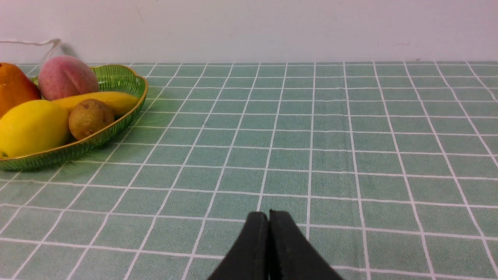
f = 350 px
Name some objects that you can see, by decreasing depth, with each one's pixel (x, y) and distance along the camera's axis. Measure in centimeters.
- green basket: [111, 77]; 56.5 cm
- pink peach: [60, 77]; 48.6 cm
- yellow banana: [121, 103]; 48.0 cm
- orange fruit: [16, 89]; 46.1 cm
- brown potato: [90, 116]; 42.2 cm
- yellow lemon: [35, 126]; 40.1 cm

